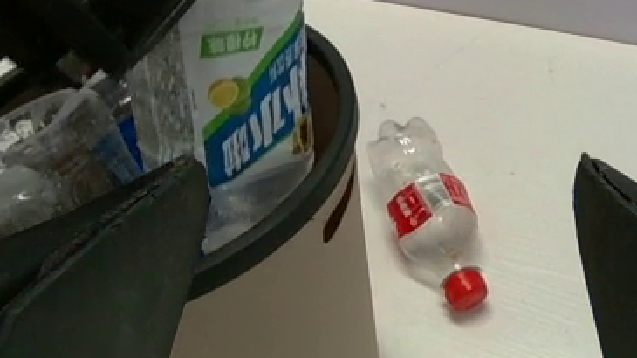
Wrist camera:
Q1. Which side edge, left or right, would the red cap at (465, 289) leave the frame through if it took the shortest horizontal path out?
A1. Right

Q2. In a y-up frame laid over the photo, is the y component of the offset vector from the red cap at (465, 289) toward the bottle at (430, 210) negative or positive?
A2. Positive

